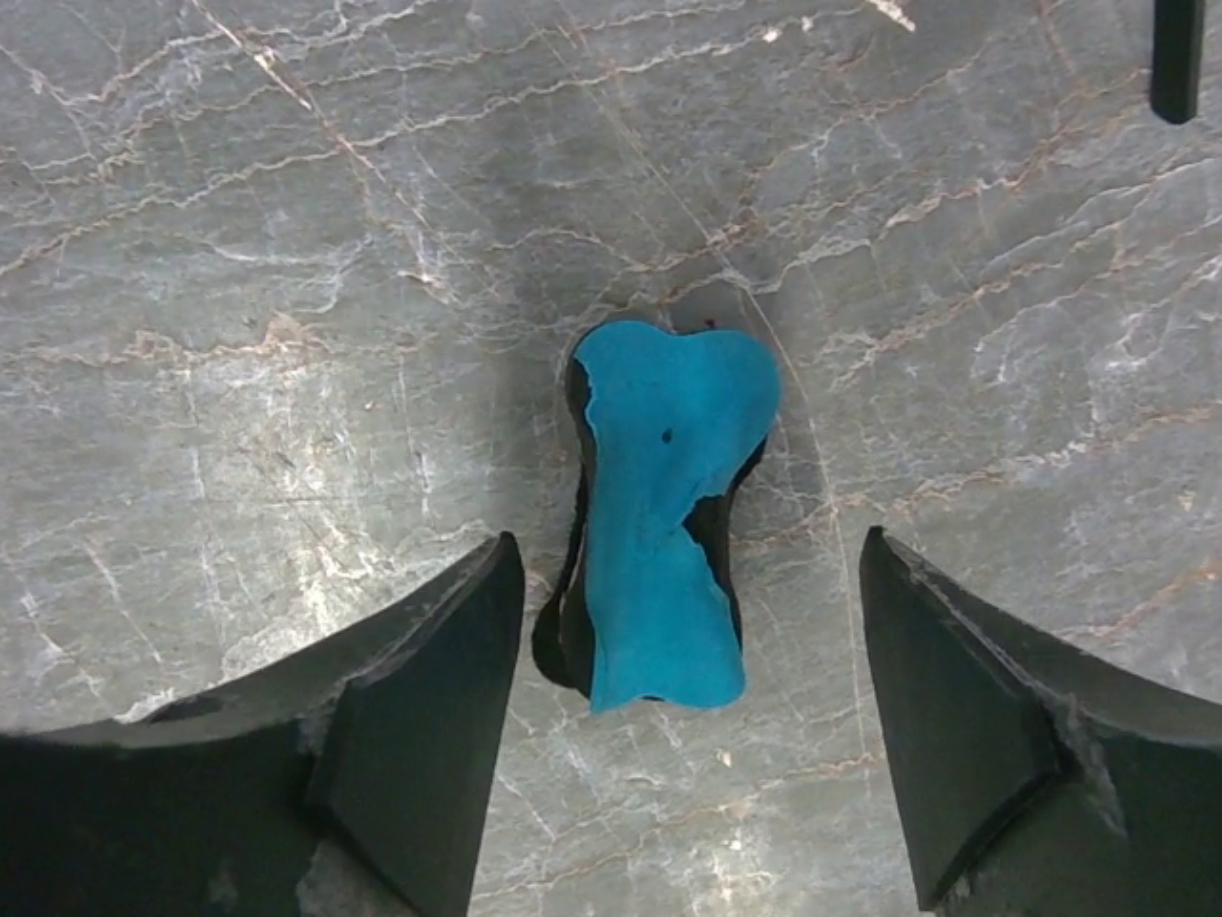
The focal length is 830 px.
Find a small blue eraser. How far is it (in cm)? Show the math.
Location: (659, 497)
Opposite edges: (633, 701), (679, 333)
Size in the image = √((679 − 633)² + (701 − 333)²) = 371 px
True size ≈ 6.8 cm
Distance = focal length × true size / size in the image = 830 × 6.8 / 371 = 15.2 cm
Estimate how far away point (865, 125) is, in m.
0.159
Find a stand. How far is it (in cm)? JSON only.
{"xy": [1177, 58], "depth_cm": 15.6}
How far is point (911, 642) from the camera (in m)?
0.115
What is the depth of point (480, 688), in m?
0.119
